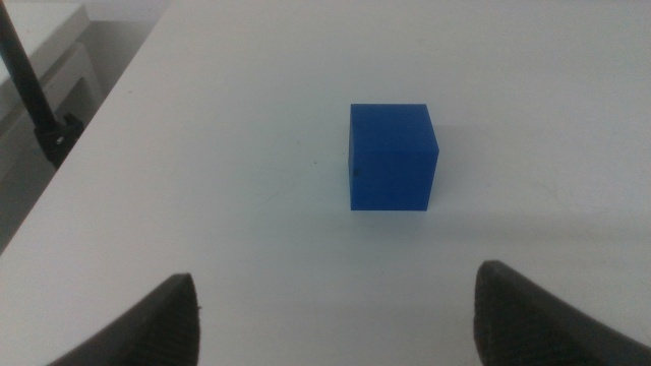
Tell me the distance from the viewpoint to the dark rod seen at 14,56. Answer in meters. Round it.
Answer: 0.40 meters.
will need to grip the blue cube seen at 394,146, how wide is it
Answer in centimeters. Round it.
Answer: 5 centimeters.
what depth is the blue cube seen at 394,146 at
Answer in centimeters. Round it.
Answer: 26 centimeters.
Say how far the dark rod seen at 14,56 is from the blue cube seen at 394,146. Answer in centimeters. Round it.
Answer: 36 centimeters.
